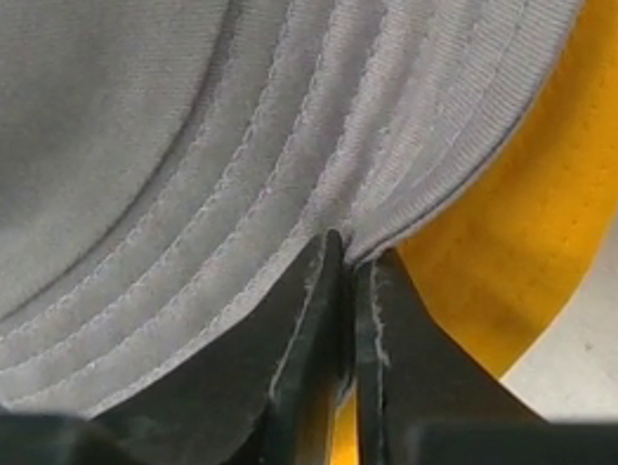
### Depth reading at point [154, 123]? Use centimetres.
Its depth is about 15.8 cm.

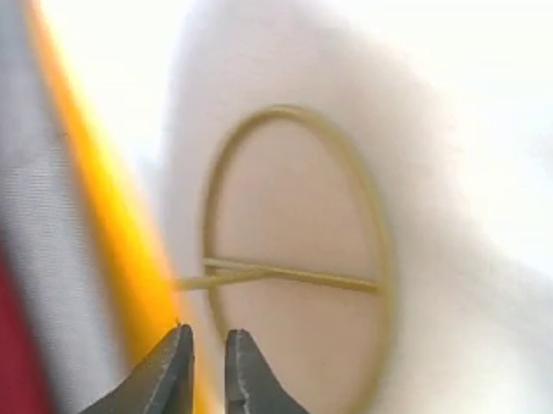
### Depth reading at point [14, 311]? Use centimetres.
Its depth is about 14.5 cm.

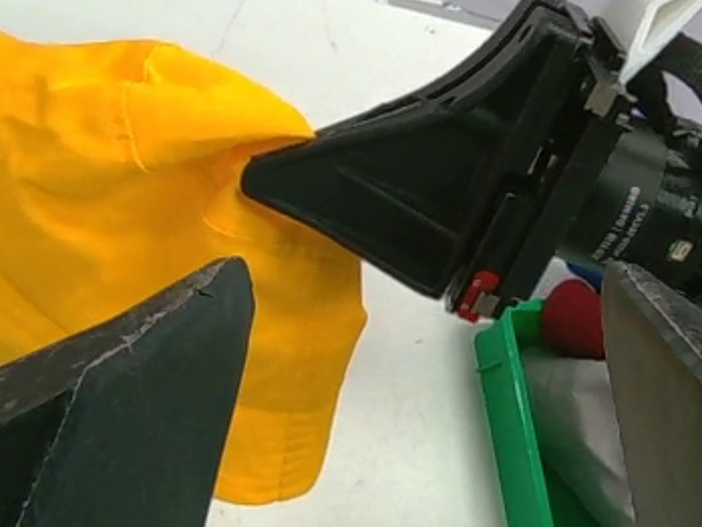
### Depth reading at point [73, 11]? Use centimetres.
Its depth is about 63.3 cm.

